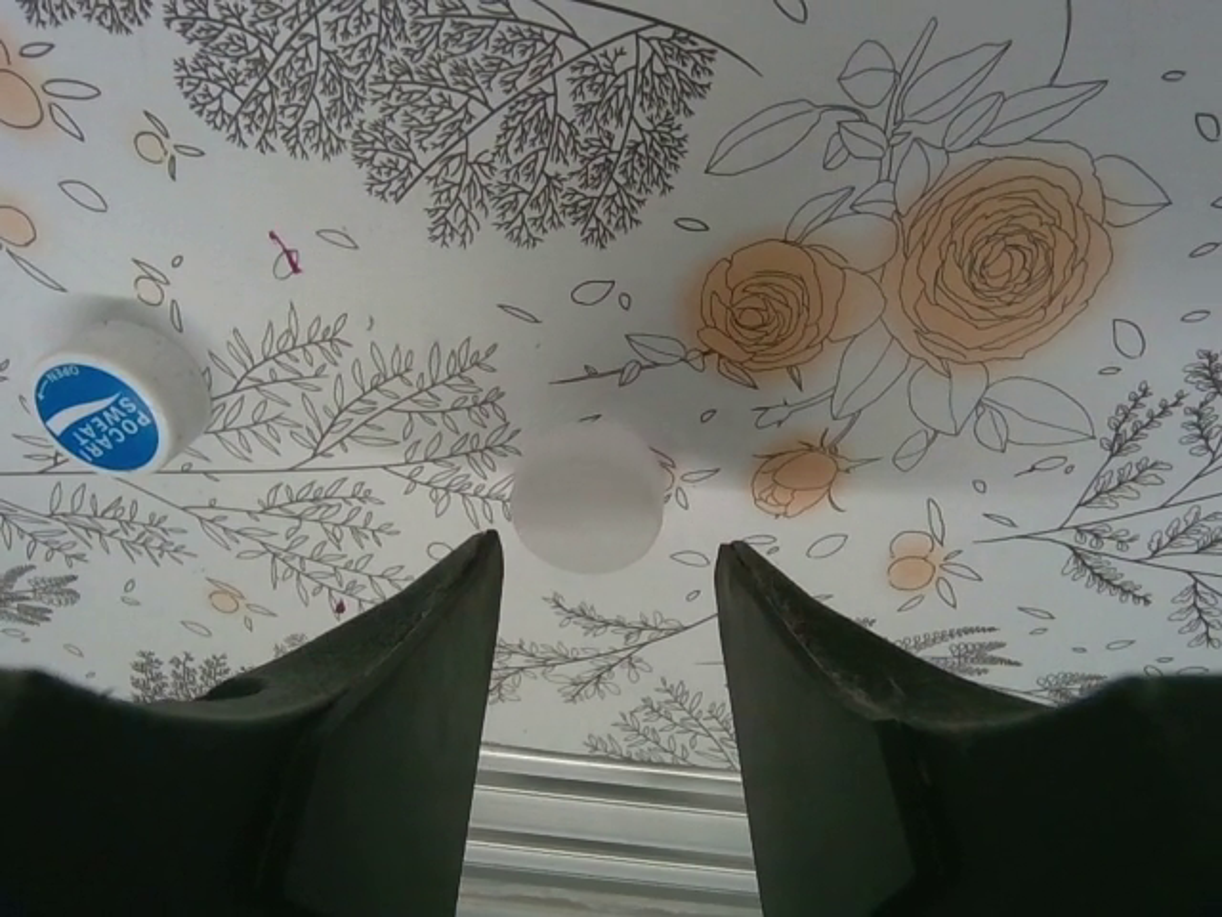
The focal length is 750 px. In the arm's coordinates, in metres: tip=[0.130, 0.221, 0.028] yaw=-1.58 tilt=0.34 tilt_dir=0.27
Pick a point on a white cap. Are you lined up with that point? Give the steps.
White cap: at (121, 396)
Spot straight below the gripper: (615, 499)
Offset right in the image: about -0.095 m
Offset up in the image: about 0.028 m
Image right, in the arm's axes = (cos(yaw), sin(yaw)) = (cos(-1.58), sin(-1.58)) = (-0.009, -1.000)
Image up, in the arm's axes = (-sin(yaw), cos(yaw)) = (1.000, -0.009)
Move = offset right * image right + offset up * image up = -0.095 * (-0.009, -1.000) + 0.028 * (1.000, -0.009) = (0.029, 0.095) m
Target = tip + move = (0.130, 0.221) + (0.029, 0.095) = (0.159, 0.316) m
Distance to move = sqrt(0.029^2 + 0.095^2) = 0.099 m
Lined up (within 0.02 m)? 0.099 >= 0.02, so no
